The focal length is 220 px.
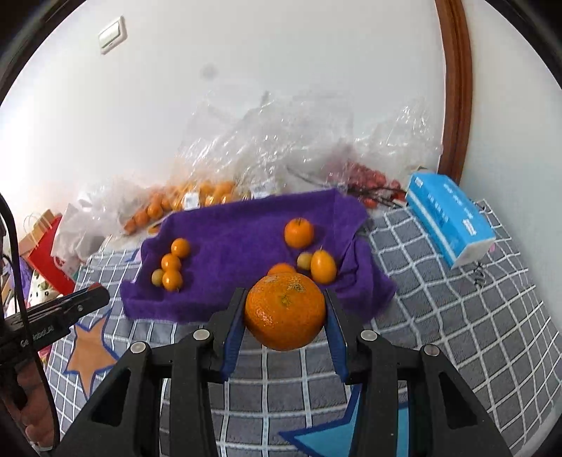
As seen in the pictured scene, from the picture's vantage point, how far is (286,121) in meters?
0.386

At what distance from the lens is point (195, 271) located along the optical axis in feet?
1.033

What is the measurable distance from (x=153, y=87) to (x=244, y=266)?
452 millimetres

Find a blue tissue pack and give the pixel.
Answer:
(449, 214)

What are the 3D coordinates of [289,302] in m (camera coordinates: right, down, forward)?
(0.002, 0.029, 0.095)

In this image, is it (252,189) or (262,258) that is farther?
(252,189)

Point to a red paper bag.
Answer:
[45,249]

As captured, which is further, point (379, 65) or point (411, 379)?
point (379, 65)

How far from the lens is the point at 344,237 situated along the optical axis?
0.291 metres

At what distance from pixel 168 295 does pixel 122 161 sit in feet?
1.435

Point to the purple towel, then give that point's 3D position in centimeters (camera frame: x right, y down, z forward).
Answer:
(246, 232), at (-6.6, -1.2, 36.2)

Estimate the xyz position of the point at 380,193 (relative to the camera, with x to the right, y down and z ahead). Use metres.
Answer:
(0.173, -0.082, 0.361)

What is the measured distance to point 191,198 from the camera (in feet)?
1.412

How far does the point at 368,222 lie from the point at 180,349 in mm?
323

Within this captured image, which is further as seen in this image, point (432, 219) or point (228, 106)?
point (228, 106)

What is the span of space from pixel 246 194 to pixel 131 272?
0.275 meters

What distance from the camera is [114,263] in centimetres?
36.5

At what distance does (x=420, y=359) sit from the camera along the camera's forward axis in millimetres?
61

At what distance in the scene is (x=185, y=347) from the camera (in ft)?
0.218

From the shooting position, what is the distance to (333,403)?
0.539 ft
